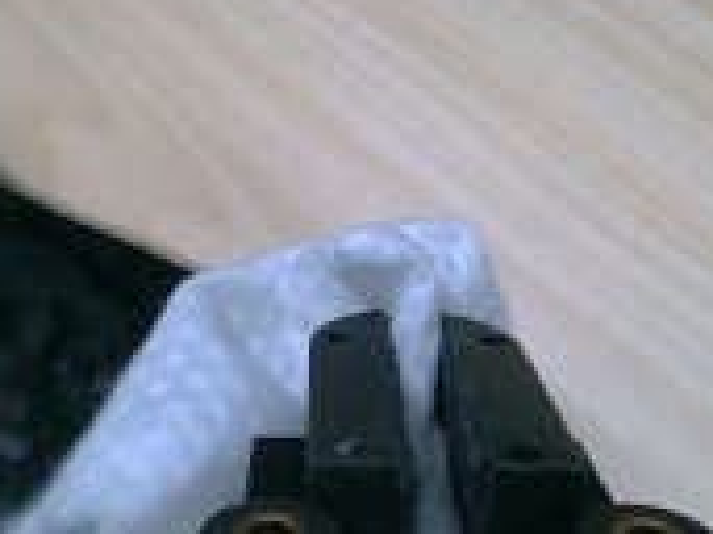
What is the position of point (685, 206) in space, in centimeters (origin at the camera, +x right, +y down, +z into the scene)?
(6.0, -1.1, 17.0)

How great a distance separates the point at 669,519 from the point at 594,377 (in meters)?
0.082

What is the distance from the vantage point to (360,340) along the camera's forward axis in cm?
8.9

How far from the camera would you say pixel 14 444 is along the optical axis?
11.6cm

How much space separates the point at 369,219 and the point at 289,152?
0.91 inches

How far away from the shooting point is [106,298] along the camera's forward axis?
0.123m

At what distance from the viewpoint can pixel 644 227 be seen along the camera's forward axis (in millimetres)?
168

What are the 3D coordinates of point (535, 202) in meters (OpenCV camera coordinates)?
(0.033, -0.012, 0.172)

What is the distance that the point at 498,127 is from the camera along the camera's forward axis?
0.183 metres

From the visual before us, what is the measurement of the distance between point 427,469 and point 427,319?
15 millimetres

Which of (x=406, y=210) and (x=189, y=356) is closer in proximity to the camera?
(x=189, y=356)

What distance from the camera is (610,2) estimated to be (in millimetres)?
202

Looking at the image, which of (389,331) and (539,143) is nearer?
(389,331)

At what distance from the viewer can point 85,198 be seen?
17.8 centimetres

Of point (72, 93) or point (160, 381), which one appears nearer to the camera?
point (160, 381)

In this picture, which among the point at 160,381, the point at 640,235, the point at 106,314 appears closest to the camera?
the point at 160,381

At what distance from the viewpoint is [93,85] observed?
0.196 m

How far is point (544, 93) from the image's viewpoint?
7.38 inches

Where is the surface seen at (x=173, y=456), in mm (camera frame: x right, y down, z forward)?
(-18, 18, 86)

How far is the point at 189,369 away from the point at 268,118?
0.108m

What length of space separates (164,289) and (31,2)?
0.408ft

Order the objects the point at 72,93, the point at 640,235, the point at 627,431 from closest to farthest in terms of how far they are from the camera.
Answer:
the point at 627,431
the point at 640,235
the point at 72,93
